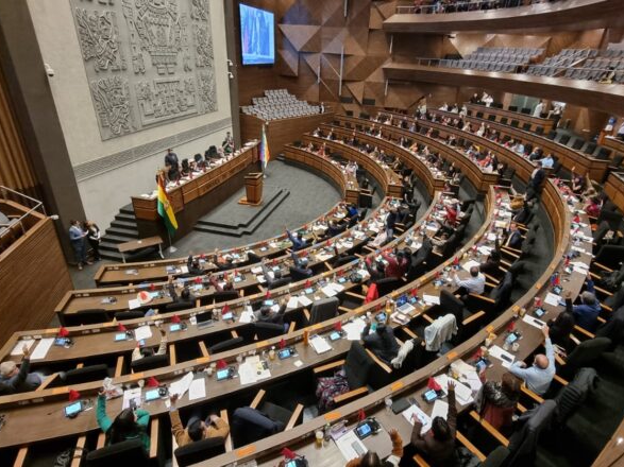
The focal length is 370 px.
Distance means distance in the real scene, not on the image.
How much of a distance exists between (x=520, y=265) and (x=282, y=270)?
13.4ft

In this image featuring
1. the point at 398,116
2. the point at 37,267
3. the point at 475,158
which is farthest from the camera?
the point at 398,116

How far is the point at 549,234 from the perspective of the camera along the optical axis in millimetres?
8431

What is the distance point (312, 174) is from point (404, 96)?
8.85m

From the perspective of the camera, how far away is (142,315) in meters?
5.86

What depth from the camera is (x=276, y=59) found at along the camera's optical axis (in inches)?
786

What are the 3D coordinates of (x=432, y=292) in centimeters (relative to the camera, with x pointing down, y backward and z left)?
(93, -570, -190)

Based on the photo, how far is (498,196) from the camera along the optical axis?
9450 mm

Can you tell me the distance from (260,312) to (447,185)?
7864 millimetres

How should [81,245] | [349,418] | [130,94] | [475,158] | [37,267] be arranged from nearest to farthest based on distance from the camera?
[349,418], [37,267], [81,245], [130,94], [475,158]

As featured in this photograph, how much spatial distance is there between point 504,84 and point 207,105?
11.4 meters

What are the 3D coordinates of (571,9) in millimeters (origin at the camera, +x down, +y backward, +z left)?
(-6932, -11015, -8025)

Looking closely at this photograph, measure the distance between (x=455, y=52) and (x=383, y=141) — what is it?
28.8 feet

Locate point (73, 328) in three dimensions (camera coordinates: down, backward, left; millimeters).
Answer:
(1266, -5062, 3147)

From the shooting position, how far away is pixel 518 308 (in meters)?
4.78

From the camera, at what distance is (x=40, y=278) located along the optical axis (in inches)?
260

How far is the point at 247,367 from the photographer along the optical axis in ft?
14.1

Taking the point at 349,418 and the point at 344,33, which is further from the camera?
the point at 344,33

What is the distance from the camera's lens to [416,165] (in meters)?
13.5

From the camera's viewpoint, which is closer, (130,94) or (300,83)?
(130,94)

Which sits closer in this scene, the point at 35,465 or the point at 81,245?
the point at 35,465

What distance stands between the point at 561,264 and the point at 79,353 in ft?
23.3

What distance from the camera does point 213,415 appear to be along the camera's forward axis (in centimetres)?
361
